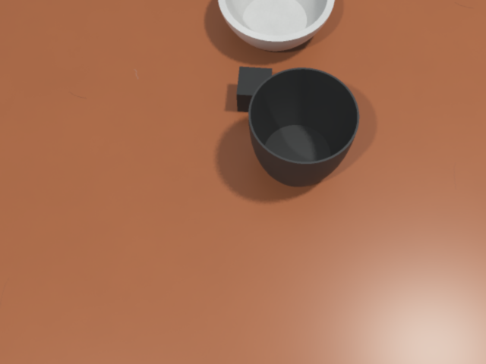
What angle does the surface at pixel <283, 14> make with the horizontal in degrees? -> 0
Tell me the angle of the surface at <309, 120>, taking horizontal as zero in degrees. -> 71
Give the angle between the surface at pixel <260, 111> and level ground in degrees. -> 84
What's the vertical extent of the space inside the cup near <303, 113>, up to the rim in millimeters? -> 54
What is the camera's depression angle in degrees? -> 67
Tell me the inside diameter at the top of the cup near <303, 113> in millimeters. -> 62
